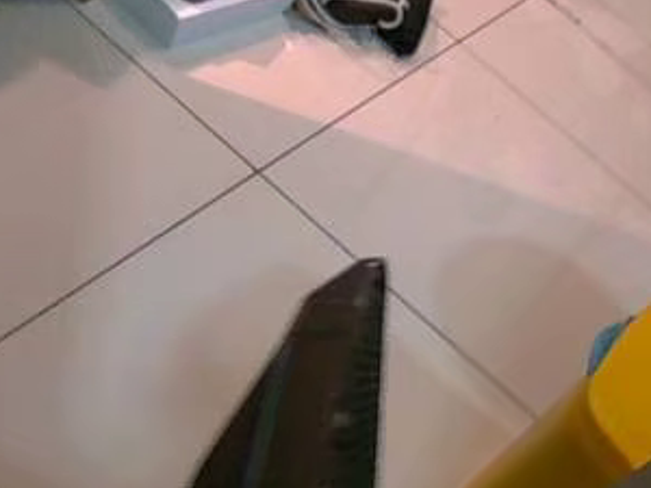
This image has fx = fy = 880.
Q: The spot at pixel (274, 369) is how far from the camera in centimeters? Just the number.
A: 9.2
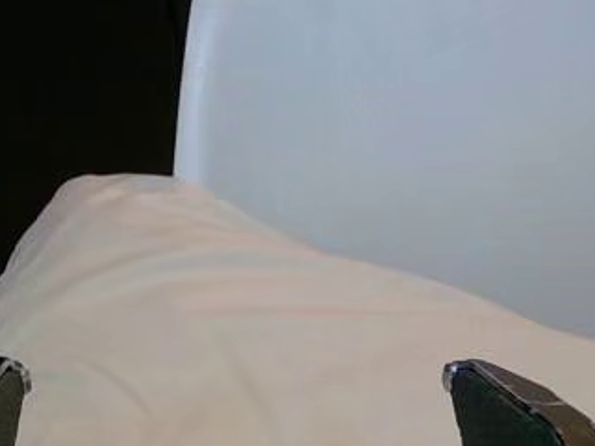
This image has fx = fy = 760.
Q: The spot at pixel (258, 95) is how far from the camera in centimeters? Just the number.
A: 38.6
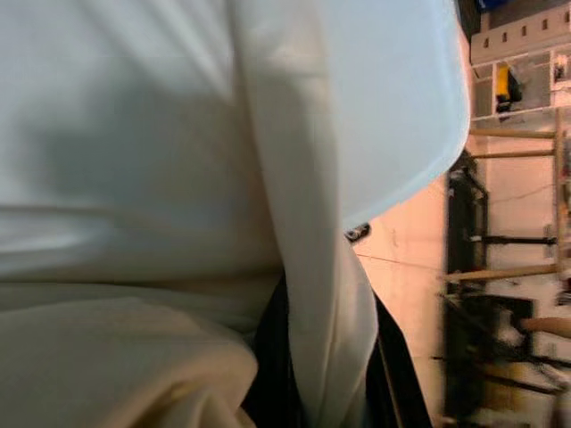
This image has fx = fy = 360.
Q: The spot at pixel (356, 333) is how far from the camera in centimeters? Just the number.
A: 6.7
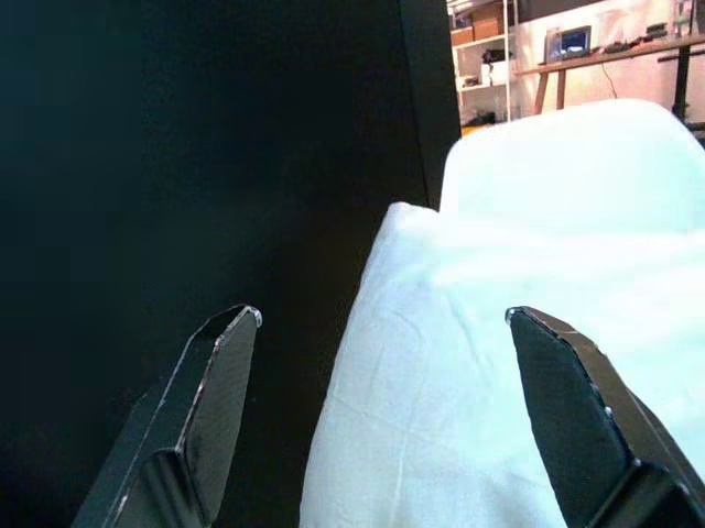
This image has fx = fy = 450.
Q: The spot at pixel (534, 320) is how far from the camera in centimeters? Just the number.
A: 10.1
